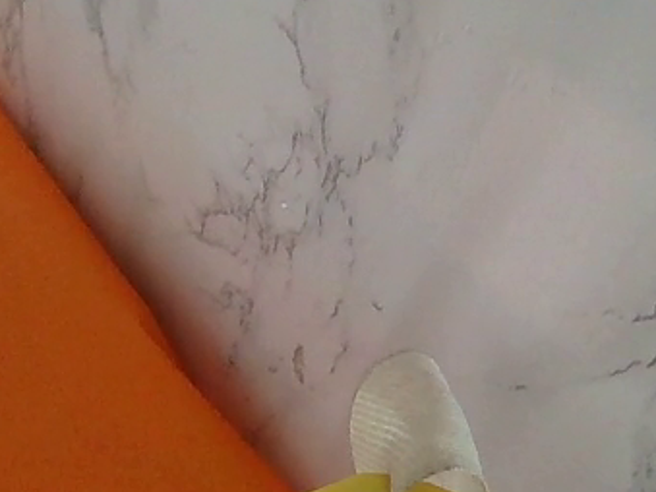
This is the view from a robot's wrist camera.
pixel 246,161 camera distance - 9.1 inches
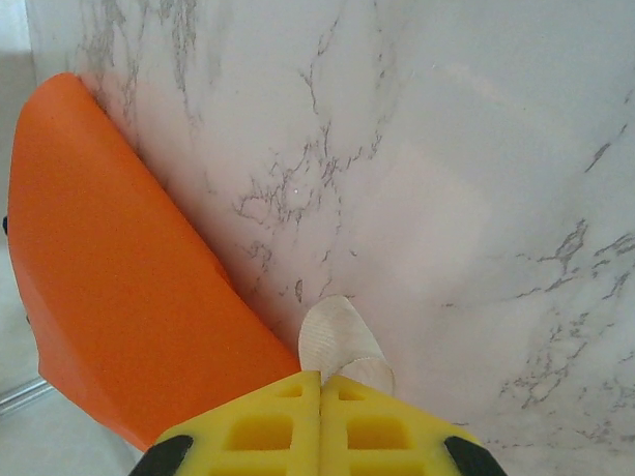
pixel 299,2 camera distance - 6.2 inches
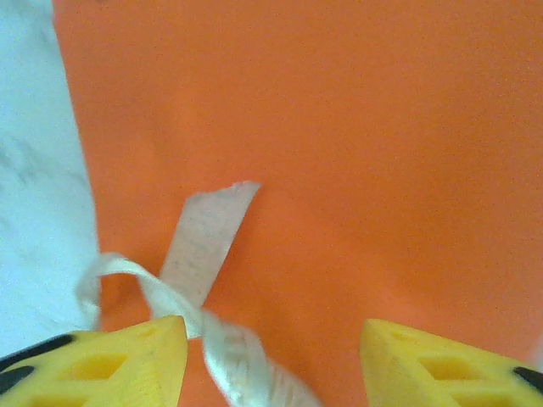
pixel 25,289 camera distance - 11.3 inches
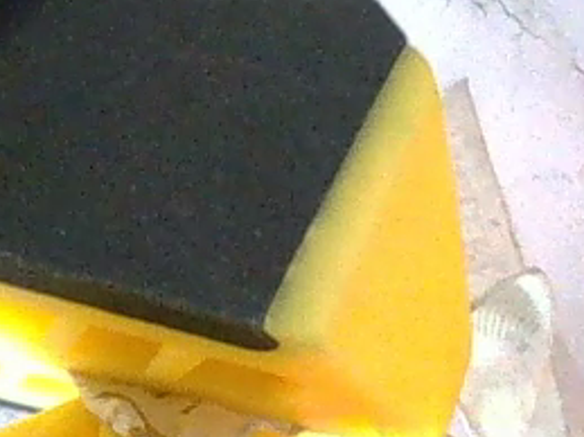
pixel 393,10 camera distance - 14.1 inches
